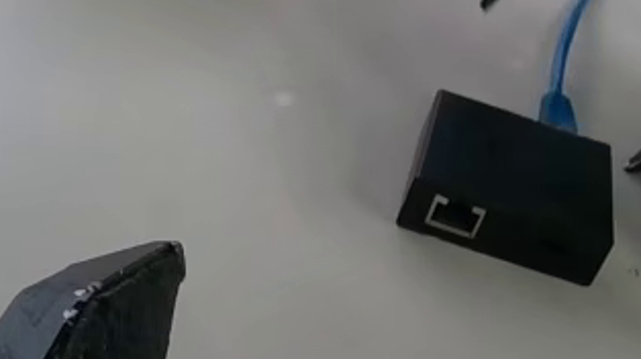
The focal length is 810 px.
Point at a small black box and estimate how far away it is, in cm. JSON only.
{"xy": [511, 188], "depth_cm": 19.7}
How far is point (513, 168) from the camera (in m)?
0.202
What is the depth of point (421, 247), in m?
0.195
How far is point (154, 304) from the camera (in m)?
0.089
